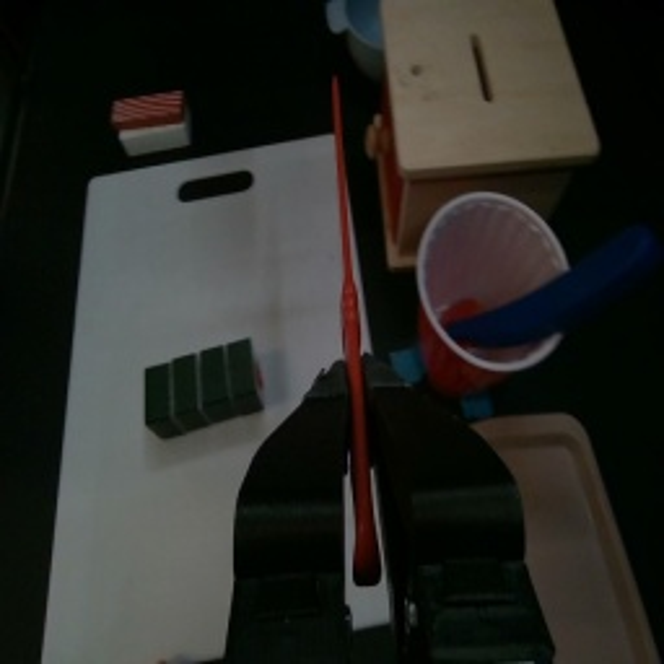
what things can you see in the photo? cutting board, toy food pieces, wooden box with a slot, cup with a blue-handled item, tray, light blue container, thin red utensil, gripper
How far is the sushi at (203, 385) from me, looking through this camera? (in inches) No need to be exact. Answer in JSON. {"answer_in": 12}
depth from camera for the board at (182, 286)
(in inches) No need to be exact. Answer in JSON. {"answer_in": 15}
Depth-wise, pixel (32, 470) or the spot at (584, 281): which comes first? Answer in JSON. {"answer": "spot at (584, 281)"}
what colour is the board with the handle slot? the board is white.
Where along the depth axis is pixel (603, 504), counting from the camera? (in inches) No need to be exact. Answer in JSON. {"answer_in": 12}
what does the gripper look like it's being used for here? maybe cutting or separating toy food
